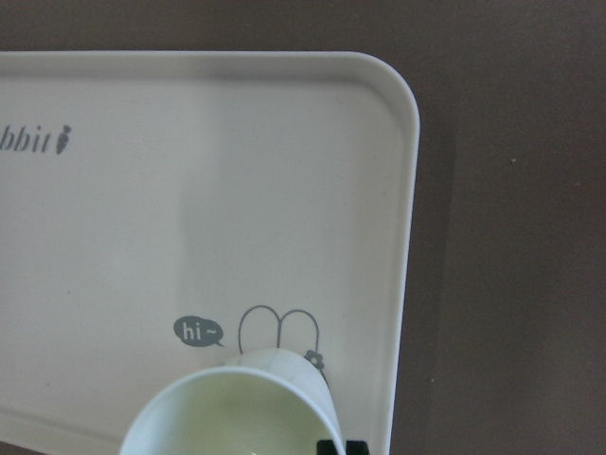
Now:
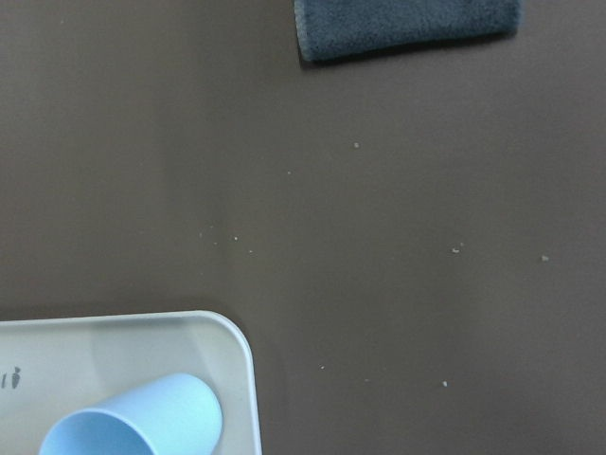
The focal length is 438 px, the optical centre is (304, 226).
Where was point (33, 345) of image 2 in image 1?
[93, 100]
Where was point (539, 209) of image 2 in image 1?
out of view
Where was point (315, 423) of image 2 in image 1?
[484, 238]
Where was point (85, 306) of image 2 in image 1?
[175, 52]
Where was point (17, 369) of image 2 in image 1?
[67, 128]
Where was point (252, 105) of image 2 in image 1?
out of view
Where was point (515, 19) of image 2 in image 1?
out of view
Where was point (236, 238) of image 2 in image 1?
out of view
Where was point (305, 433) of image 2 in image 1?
[465, 251]
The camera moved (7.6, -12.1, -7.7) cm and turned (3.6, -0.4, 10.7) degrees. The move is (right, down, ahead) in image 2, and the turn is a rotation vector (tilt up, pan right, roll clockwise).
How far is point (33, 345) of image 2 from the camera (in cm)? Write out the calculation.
Match in image 1: (93, 100)
Lens distortion: small
Corrected for the turn = (93, 100) rotated by (-3.6, 0.4, -10.7) degrees = (83, 170)
Shift in y = 170 - 345 = -175 px
Pixels from centre = 170 - 226 = -56 px
Depth = (focal length * move down - pixels from centre * move ahead) / shift = (438 * (-12.1) - (-56) * (-7.7)) / (-175) = (-5299.8 - 431.2) / (-175) = -5731 / (-175) = 32.7 cm
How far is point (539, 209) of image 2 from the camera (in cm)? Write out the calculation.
Match in image 1: out of view, so can't triangulate
Depth ~ 24.0 cm
